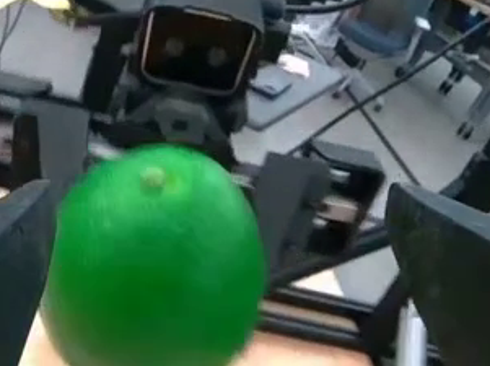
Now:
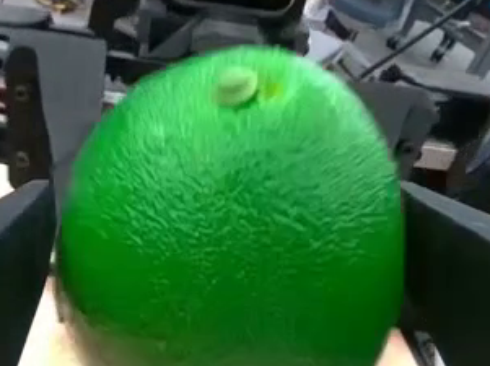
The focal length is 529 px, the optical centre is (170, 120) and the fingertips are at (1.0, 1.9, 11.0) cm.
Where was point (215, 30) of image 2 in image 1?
[173, 106]
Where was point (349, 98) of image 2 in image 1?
[222, 189]
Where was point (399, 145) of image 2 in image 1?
[304, 203]
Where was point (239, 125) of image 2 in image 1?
[152, 203]
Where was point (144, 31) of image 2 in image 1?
[122, 100]
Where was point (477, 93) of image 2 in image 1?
[369, 167]
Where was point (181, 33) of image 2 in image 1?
[148, 105]
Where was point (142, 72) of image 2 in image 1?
[117, 131]
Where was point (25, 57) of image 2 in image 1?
[29, 122]
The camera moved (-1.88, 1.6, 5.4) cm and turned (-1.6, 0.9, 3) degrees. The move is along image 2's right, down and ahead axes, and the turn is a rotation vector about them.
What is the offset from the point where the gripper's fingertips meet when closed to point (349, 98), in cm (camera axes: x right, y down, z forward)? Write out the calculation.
Match in image 1: (222, 189)
Lens distortion: small
Corrected for the turn = (222, 189) rotated by (1.6, -0.9, -3) degrees = (217, 171)
Disparity in x = 217 - 349 = -132 px
Pixels from centre = 217 - 170 = 47 px
Depth = (focal length × move right - pixels from centre × move ahead) / disparity = (529 × (-1.88) - 47 × 5.4) / (-132) = (-994.52 - 253.8) / (-132) = -1248.32 / (-132) = 9.5 cm
Right of the camera = (x - centre x) × depth / focal length = (349 - 170) × 9.5 / 529 = 3.2 cm
Down from the camera = (y - centre y) × depth / focal length = (98 - 120) × 9.5 / 529 = -0.4 cm
Offset = (right, down, depth) - fingertips = (3.2, -0.4, 9.5) - (1.0, 1.9, 11.0) = (2.2, -2.3, -1.5) cm
Would closing now pinch that exact spot? no
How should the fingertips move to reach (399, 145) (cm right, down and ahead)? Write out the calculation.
Match in image 1: (304, 203)
Lens distortion: small
Corrected for the turn = (304, 203) rotated by (1.6, -0.9, -3) degrees = (298, 181)
Disparity in x = 298 - 399 = -101 px
Pixels from centre = 298 - 170 = 128 px
Depth = (focal length × move right - pixels from centre × move ahead) / disparity = (529 × (-1.88) - 128 × 5.4) / (-101) = (-994.52 - 691.2) / (-101) = -1685.72 / (-101) = 16.7 cm
Right of the camera = (x - centre x) × depth / focal length = (399 - 170) × 16.7 / 529 = 7.2 cm
Down from the camera = (y - centre y) × depth / focal length = (145 - 120) × 16.7 / 529 = 0.8 cm
Offset = (right, down, depth) - fingertips = (7.2, 0.8, 16.7) - (1.0, 1.9, 11.0) = (6.2, -1.1, 5.7) cm
Would closing now pinch that exact spot? no
